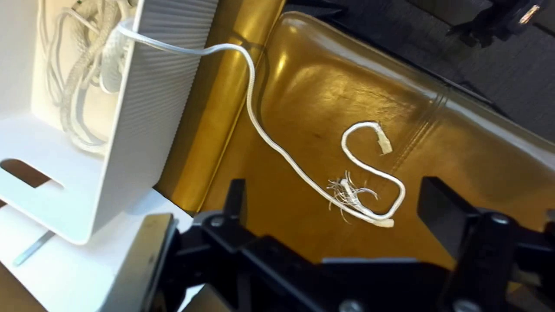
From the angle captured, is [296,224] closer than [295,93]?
No

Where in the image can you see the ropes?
(278,148)

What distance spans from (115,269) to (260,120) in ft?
0.910

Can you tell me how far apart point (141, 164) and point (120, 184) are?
0.040 m

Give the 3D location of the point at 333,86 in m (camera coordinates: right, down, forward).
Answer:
(0.073, -0.092, 0.412)

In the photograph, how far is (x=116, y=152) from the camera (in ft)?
1.126

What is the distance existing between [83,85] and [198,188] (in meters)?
0.245

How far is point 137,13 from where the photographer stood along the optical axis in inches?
10.77

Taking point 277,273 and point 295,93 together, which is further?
point 295,93

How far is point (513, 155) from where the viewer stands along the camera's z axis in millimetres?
393

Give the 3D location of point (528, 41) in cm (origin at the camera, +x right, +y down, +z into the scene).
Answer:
(62.1, -28.5, 78.8)

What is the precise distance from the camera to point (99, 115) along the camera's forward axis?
20.33 inches

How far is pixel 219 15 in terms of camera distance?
1.326 feet

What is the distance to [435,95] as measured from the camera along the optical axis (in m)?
0.400

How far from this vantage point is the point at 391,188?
1.439 feet

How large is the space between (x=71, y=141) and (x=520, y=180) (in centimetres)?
66.3

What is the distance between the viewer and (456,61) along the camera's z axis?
2.747ft

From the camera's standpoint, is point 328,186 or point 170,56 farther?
point 328,186
